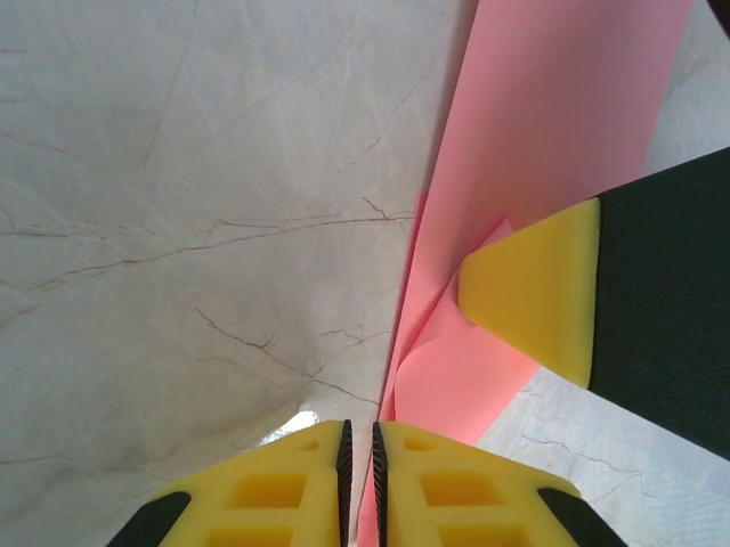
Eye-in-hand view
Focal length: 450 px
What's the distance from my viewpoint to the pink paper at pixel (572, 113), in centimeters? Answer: roughly 13.1 cm
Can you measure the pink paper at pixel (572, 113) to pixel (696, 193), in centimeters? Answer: roughly 7.0 cm
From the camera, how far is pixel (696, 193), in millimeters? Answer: roughly 71 mm
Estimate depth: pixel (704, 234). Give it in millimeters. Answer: roughly 70 mm
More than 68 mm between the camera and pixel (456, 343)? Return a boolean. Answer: true
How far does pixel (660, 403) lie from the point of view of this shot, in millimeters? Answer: roughly 73 mm
